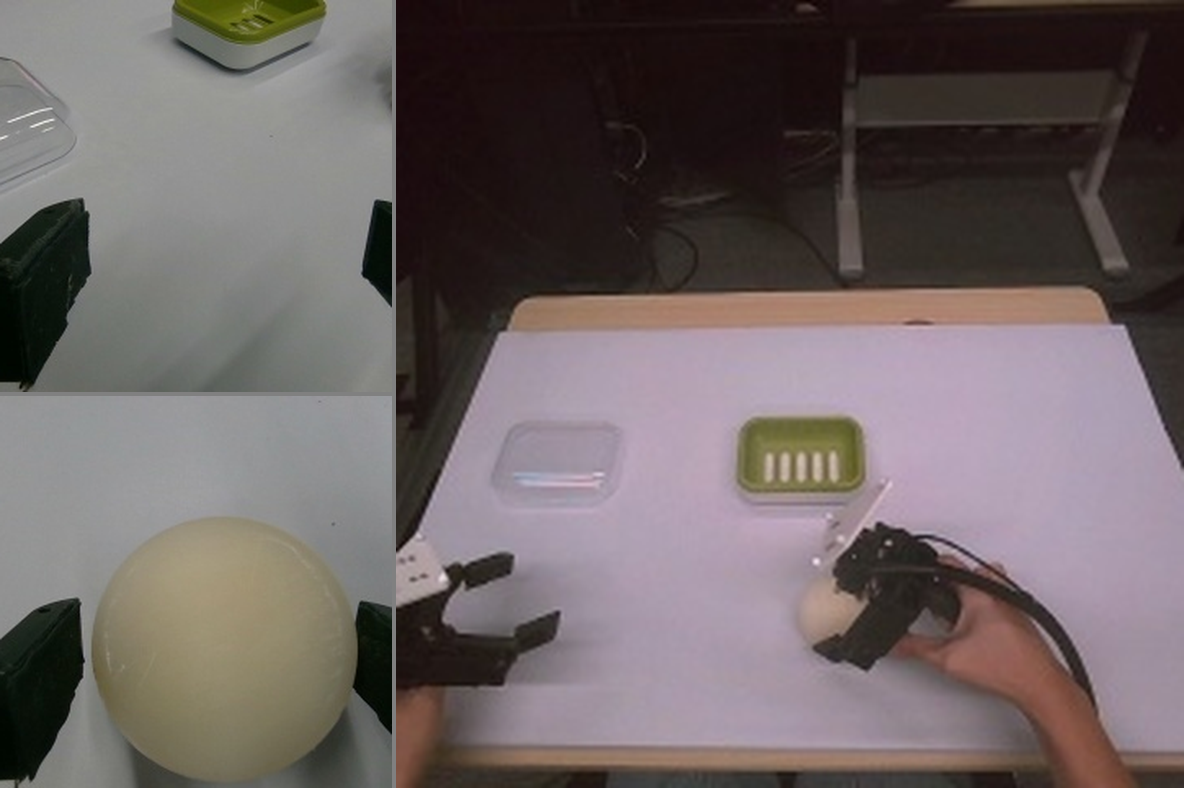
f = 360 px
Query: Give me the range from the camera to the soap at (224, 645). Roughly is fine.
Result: roughly 8 cm
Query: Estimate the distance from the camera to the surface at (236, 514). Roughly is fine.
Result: roughly 13 cm
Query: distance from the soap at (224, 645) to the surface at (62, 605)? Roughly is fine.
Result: roughly 4 cm
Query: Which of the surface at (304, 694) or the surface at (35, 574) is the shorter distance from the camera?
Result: the surface at (304, 694)
